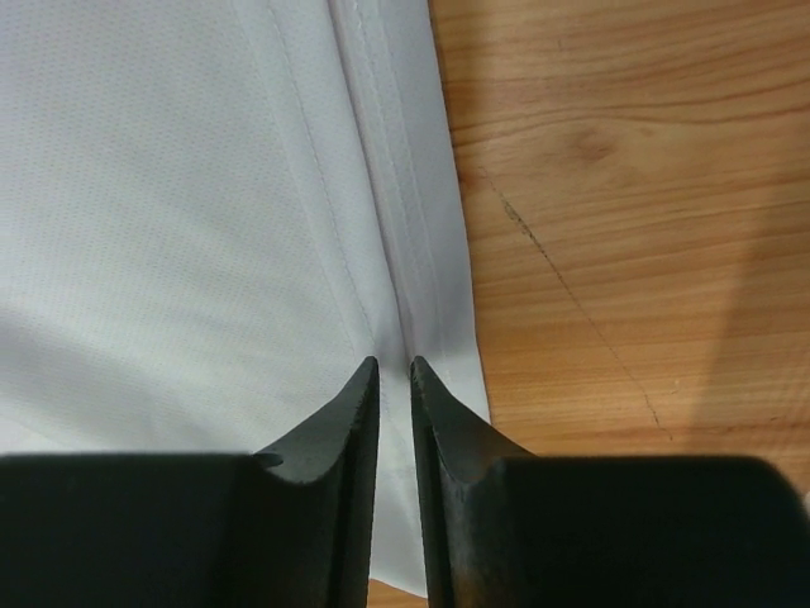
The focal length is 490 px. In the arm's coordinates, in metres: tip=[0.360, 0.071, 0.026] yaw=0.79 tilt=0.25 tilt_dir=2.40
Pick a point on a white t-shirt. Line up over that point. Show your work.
White t-shirt: pixel (191, 190)
Where the gripper would land: (396, 354)
Offset right in the image ≈ -0.050 m
Offset up in the image ≈ 0.055 m
Image right, in the arm's axes = (cos(yaw), sin(yaw)) = (cos(0.79), sin(0.79)) = (0.704, 0.710)
Image up, in the arm's axes = (-sin(yaw), cos(yaw)) = (-0.710, 0.704)
Move = offset right · image right + offset up · image up = -0.050 · (0.704, 0.710) + 0.055 · (-0.710, 0.704) = (-0.074, 0.003) m
New position = tip + move = (0.360, 0.071) + (-0.074, 0.003) = (0.286, 0.074) m
Length of the move = √((-0.074)² + 0.003²) = 0.074 m
Already lined up (within 0.02 m)? 0.074 ≥ 0.02, so no
